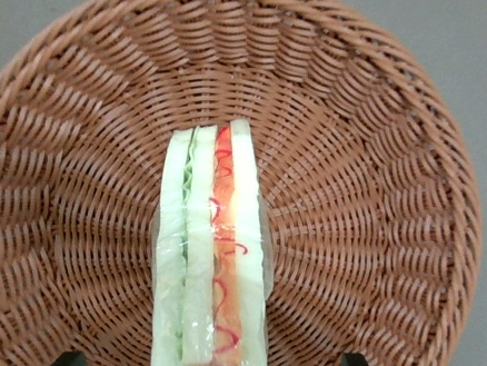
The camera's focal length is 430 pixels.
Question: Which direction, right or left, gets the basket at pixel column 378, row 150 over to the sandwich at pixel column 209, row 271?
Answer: Left

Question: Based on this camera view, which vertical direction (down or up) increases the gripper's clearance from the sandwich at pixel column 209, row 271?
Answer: Down

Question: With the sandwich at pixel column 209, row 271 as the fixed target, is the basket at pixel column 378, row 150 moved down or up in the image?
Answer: Down

